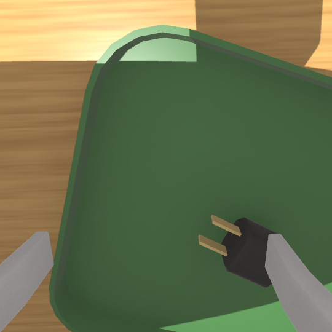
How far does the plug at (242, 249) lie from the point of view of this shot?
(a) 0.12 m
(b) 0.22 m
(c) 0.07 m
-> a
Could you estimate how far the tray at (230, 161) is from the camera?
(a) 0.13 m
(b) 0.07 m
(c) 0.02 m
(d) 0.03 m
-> a
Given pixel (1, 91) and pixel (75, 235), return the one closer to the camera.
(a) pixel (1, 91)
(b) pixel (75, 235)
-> a
